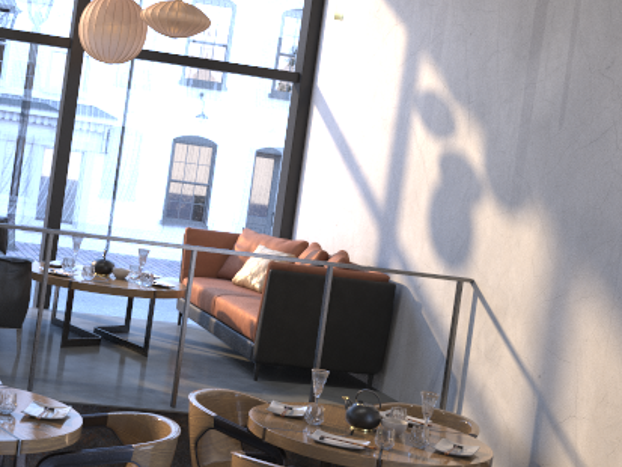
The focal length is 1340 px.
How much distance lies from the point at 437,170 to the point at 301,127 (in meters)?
2.49

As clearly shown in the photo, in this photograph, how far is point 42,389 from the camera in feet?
22.9

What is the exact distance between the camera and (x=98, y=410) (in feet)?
22.4

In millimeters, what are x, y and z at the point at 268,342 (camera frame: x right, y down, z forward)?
(-261, 660, 8180)

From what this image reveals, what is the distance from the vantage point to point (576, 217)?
21.6 ft

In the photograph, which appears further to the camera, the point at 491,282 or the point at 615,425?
the point at 491,282

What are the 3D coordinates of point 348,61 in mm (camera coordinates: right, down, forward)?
(272, -1254, 9728)

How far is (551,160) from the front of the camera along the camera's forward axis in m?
6.86

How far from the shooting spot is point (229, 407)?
6.61 m

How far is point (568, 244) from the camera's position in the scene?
261 inches

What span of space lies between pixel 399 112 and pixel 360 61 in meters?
0.90

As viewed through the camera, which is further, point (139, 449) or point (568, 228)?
point (568, 228)

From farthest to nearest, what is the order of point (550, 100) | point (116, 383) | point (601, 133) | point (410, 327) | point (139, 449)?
point (410, 327), point (116, 383), point (550, 100), point (601, 133), point (139, 449)

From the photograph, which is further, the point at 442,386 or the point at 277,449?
the point at 442,386

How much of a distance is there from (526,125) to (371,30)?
248cm

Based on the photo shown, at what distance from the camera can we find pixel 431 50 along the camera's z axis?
27.5ft

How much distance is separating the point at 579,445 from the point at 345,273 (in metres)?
2.28

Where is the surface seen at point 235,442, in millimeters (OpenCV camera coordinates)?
(-374, 1021, 6626)

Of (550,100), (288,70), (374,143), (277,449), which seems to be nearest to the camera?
(277,449)

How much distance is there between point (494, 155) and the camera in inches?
293

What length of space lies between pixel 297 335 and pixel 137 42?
2277 mm

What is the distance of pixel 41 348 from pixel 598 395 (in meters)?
3.52

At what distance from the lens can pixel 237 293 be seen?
927cm
